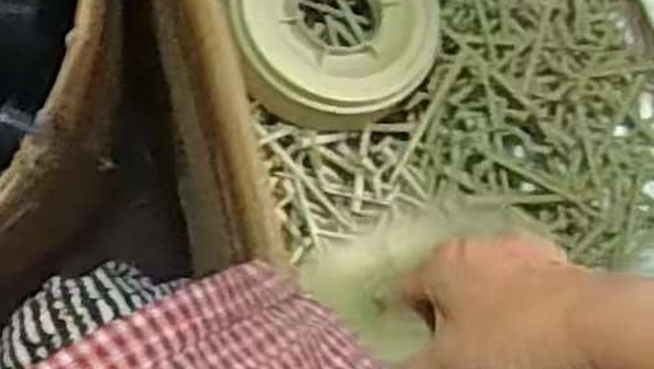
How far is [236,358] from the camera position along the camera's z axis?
30.1 cm

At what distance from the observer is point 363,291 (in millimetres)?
579

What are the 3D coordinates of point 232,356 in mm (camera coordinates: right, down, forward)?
(-30, 55, 301)

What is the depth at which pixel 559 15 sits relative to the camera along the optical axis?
0.808 metres

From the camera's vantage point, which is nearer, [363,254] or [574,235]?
[363,254]

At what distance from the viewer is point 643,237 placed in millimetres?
774

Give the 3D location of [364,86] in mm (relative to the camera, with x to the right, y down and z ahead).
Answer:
(26, -71, 704)

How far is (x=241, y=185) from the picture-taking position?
416 mm

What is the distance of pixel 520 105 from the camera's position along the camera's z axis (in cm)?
78.0

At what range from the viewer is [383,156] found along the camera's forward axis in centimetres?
72.8

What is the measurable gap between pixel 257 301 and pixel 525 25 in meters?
0.527

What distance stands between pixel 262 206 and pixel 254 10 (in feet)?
0.994

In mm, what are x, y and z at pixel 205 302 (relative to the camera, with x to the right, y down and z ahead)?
(-39, 38, 302)

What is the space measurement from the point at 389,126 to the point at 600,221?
183mm

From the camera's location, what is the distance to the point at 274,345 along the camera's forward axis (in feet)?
1.037

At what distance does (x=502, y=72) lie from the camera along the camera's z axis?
78.6 cm

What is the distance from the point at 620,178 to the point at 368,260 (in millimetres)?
310

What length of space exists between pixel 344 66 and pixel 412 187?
11.0cm
